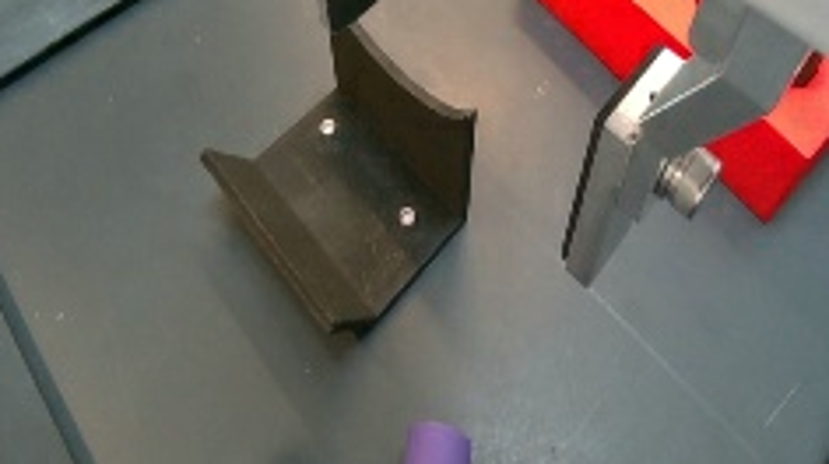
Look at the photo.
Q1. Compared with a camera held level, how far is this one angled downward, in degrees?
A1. 57

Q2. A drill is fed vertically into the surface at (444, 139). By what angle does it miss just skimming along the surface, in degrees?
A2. 2

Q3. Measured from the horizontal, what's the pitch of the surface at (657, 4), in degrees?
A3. 2

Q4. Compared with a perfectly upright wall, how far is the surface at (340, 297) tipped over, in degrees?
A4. 39

